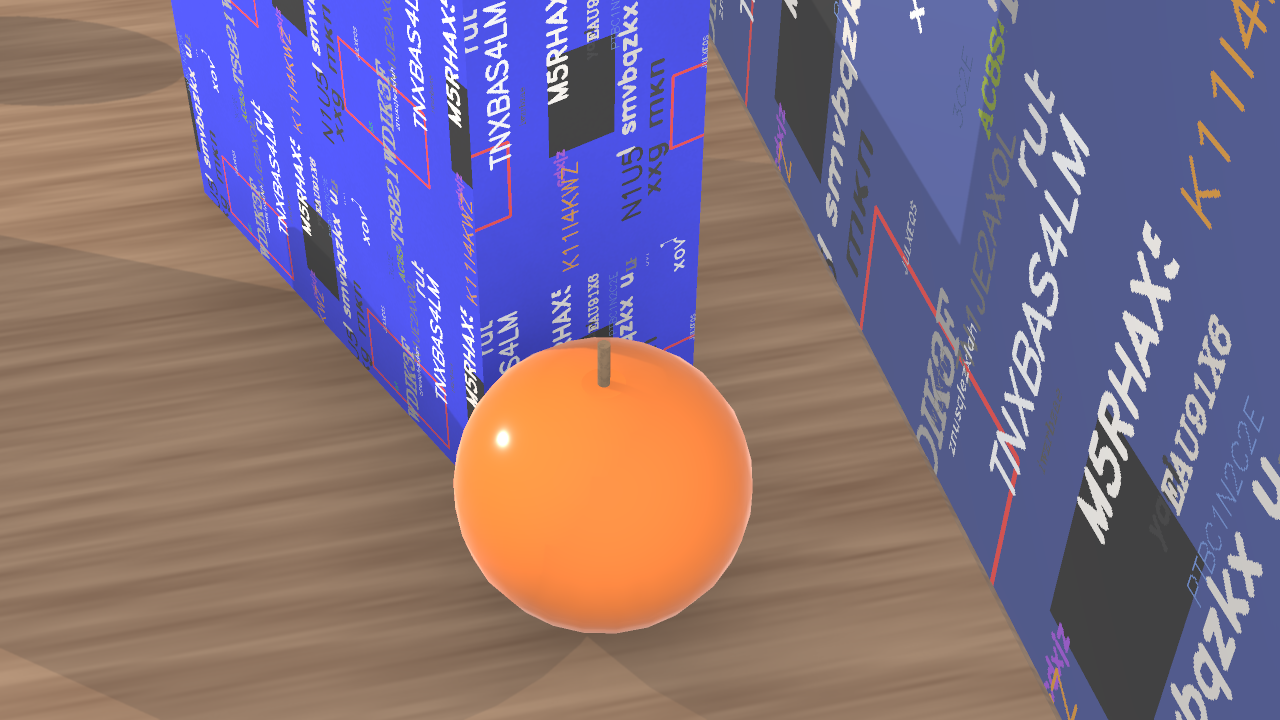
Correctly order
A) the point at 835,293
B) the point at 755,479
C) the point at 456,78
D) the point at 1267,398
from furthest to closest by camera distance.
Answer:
1. the point at 835,293
2. the point at 755,479
3. the point at 1267,398
4. the point at 456,78

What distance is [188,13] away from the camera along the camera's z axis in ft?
1.490

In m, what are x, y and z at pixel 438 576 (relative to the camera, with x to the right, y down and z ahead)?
(-0.043, 0.047, 0.402)

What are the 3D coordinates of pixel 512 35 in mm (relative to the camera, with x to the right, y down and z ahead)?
(-23, -60, 342)

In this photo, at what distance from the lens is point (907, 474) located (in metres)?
0.427

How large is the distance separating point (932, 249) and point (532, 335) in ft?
0.621

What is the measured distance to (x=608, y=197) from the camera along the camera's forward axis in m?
0.383

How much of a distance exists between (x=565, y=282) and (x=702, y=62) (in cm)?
5.4

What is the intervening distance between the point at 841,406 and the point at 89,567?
0.574ft

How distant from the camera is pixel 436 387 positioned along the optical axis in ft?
1.365

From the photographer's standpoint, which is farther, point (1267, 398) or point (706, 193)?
point (706, 193)

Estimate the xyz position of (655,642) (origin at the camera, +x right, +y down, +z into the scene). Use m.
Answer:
(0.003, 0.059, 0.390)

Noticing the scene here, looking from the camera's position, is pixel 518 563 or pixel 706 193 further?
pixel 706 193

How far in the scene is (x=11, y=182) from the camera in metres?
0.504

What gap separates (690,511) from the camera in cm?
35.9

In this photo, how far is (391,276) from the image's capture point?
1.352ft

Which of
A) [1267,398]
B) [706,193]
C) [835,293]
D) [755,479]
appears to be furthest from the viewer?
[706,193]

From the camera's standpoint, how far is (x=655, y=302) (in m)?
0.412

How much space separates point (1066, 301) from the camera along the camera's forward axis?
0.461 m

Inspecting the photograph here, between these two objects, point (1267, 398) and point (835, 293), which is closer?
point (1267, 398)

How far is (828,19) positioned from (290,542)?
285mm

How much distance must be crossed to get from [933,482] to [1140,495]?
0.052 meters

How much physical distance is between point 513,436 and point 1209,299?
150 mm
